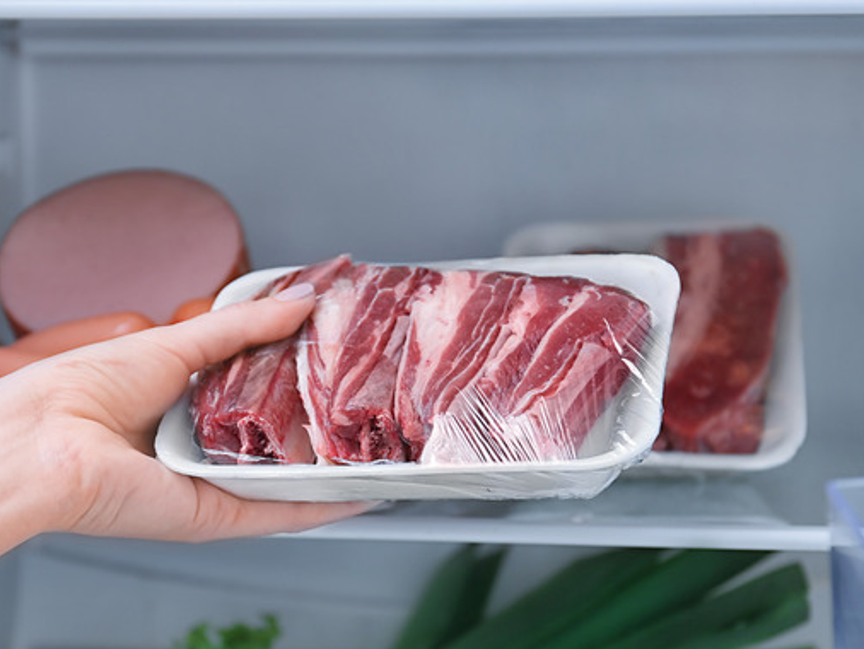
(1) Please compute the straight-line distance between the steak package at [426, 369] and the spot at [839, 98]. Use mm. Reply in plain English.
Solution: approx 375 mm
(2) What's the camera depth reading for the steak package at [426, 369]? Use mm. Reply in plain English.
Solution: 720 mm, roughly.
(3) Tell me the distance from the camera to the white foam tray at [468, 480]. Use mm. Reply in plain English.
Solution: 688 mm from the camera.
